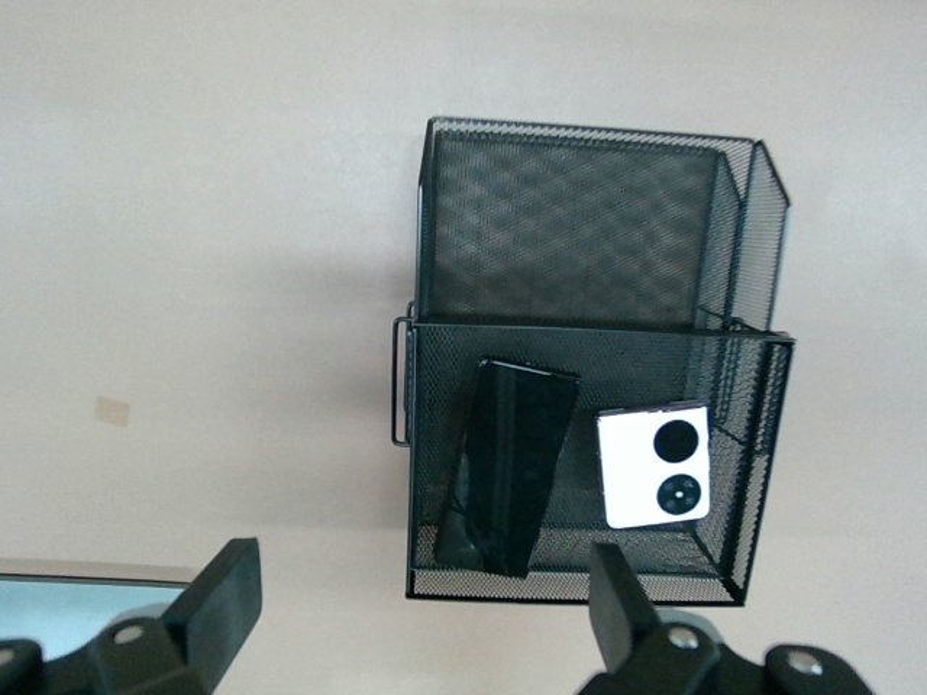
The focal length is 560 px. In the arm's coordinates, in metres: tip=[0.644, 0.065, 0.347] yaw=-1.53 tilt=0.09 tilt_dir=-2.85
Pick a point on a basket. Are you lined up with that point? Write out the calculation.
Basket: at (580, 217)
Spot straight below the gripper: (440, 372)
Gap right in the picture ≈ 0.120 m
Gap up in the picture ≈ 0.105 m
Picture right, in the arm's axes = (cos(yaw), sin(yaw)) = (cos(-1.53), sin(-1.53)) = (0.041, -0.999)
Picture up, in the arm's axes = (-sin(yaw), cos(yaw)) = (0.999, 0.041)
Move = gap right × picture right + gap up × picture up = 0.120 × (0.041, -0.999) + 0.105 × (0.999, 0.041) = (0.110, -0.116) m
New position = tip + move = (0.644, 0.065) + (0.110, -0.116) = (0.754, -0.051) m
Length of the move = √(0.110² + (-0.116)²) = 0.160 m
Lined up (within 0.02 m)? 0.160 ≥ 0.02, so no
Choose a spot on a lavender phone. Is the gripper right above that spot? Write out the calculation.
Lavender phone: at (655, 462)
Spot straight below the gripper: (440, 372)
Gap right in the picture ≈ 0.147 m
Gap up in the picture ≈ -0.064 m
Picture right, in the arm's axes = (cos(yaw), sin(yaw)) = (cos(-1.53), sin(-1.53)) = (0.041, -0.999)
Picture up, in the arm's axes = (-sin(yaw), cos(yaw)) = (0.999, 0.041)
Move = gap right × picture right + gap up × picture up = 0.147 × (0.041, -0.999) + (-0.064) × (0.999, 0.041) = (-0.058, -0.149) m
New position = tip + move = (0.644, 0.065) + (-0.058, -0.149) = (0.586, -0.084) m
Length of the move = √((-0.058)² + (-0.149)²) = 0.160 m
Lined up (within 0.02 m)? 0.160 ≥ 0.02, so no
